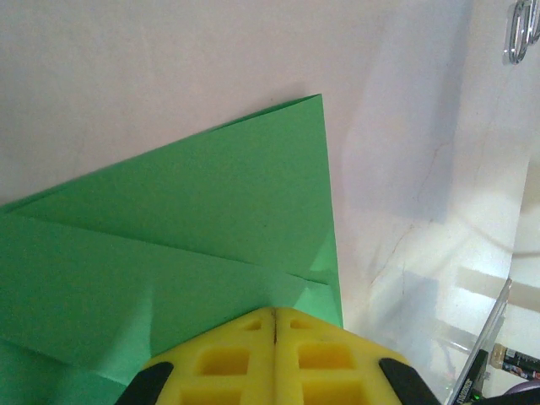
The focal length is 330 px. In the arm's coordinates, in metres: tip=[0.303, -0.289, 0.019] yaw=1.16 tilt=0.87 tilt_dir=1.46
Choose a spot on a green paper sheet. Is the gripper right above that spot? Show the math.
Green paper sheet: at (194, 228)
Spot straight below the gripper: (266, 320)
Error right in the image ≈ -0.025 m
Error up in the image ≈ 0.034 m
Image right, in the arm's axes = (cos(yaw), sin(yaw)) = (cos(1.16), sin(1.16)) = (0.399, 0.917)
Image up, in the arm's axes = (-sin(yaw), cos(yaw)) = (-0.917, 0.399)
Move = error right × image right + error up × image up = -0.025 × (0.399, 0.917) + 0.034 × (-0.917, 0.399) = (-0.041, -0.009) m
Target = tip + move = (0.303, -0.289) + (-0.041, -0.009) = (0.262, -0.298) m
Length of the move = √((-0.041)² + (-0.009)²) = 0.042 m
Lined up (within 0.02 m)? 0.042 ≥ 0.02, so no
